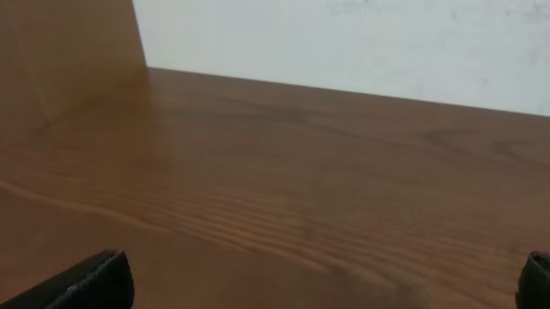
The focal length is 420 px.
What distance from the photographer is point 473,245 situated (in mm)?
382

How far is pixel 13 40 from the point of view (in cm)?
56.1

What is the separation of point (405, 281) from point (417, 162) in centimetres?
18.0

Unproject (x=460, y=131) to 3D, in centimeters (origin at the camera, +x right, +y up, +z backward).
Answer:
(25.0, 3.1, -54.4)

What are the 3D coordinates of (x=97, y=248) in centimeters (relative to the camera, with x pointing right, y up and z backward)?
(-16.7, -8.9, -42.5)

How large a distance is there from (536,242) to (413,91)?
310 millimetres

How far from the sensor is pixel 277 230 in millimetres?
422

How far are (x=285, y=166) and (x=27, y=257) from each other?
0.271 metres

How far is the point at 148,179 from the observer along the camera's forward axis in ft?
1.683

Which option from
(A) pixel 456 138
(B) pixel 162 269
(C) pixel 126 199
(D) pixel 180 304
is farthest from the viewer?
(A) pixel 456 138

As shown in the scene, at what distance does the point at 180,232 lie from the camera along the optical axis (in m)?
0.433

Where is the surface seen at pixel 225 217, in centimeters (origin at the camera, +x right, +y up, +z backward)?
(-4.9, -6.4, -44.5)

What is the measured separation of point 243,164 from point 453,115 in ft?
1.004

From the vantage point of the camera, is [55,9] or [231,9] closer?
[55,9]

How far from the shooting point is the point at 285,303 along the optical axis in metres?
0.353

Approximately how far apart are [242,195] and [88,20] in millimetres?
399

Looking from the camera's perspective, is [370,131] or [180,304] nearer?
[180,304]

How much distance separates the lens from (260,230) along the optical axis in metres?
0.424

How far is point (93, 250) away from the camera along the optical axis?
42.4 cm

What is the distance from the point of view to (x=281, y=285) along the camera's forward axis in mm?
368

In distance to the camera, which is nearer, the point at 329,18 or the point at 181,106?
the point at 329,18

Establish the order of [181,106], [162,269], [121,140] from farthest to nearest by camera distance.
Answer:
[181,106] → [121,140] → [162,269]

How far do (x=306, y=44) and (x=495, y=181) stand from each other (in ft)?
1.140
